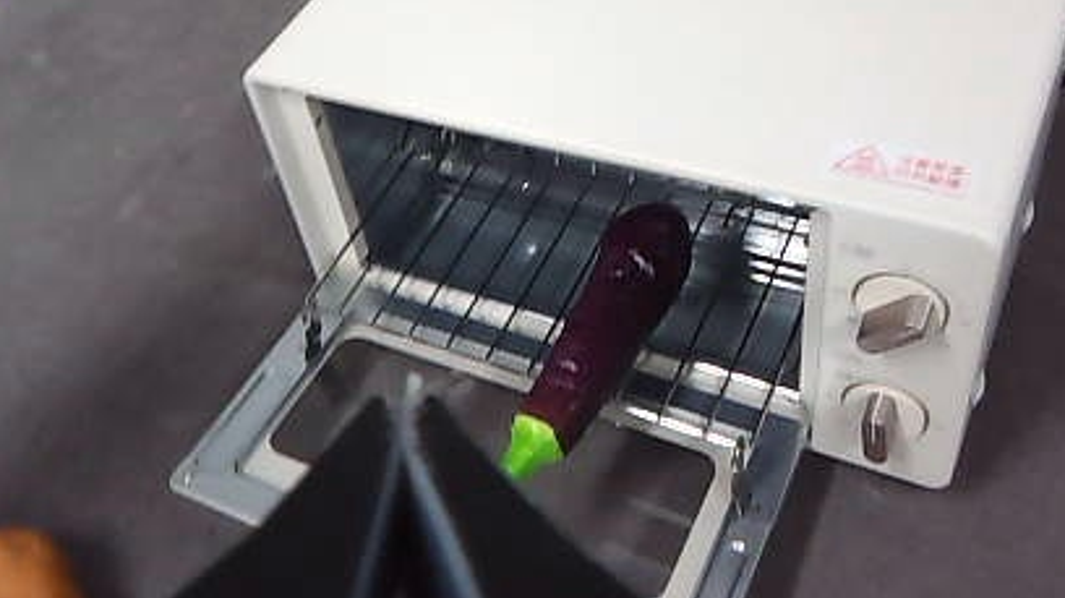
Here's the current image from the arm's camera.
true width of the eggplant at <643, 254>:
4 cm
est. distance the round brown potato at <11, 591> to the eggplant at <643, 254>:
35 cm
